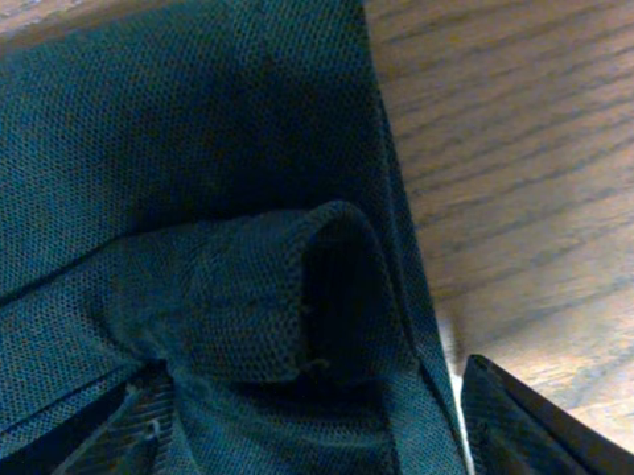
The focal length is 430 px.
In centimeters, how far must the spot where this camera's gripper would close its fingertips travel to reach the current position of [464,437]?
3.7

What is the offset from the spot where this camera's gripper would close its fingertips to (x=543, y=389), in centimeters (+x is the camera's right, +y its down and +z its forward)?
(5.6, 0.2, 0.8)

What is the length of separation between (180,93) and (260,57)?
0.017m

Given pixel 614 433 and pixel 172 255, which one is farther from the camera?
pixel 614 433

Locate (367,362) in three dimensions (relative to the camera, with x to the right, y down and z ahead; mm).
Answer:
(11, 27, 93)

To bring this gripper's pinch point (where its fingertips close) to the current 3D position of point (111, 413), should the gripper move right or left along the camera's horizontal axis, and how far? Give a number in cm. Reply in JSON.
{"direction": "left", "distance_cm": 3.3}

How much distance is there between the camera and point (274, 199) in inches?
3.43

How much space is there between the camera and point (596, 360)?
0.101m

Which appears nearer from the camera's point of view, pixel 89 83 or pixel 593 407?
pixel 89 83

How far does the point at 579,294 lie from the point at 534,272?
1.2cm

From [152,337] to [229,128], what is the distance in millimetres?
45

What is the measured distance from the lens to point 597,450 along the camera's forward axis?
0.060 m

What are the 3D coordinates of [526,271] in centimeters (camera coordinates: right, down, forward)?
(4.6, 0.7, 9.5)

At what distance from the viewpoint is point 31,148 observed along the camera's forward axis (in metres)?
0.083

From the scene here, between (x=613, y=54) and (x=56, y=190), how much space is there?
11.3 centimetres

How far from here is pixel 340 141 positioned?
0.082m

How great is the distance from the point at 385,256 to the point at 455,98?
3.4 centimetres

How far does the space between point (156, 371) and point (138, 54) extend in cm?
6.2

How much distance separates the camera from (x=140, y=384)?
0.081 metres

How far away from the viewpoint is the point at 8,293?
0.093m

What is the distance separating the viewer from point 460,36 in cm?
8.2

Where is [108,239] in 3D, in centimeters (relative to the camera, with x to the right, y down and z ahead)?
(-4.4, 0.0, 9.0)

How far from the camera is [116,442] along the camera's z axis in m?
0.071
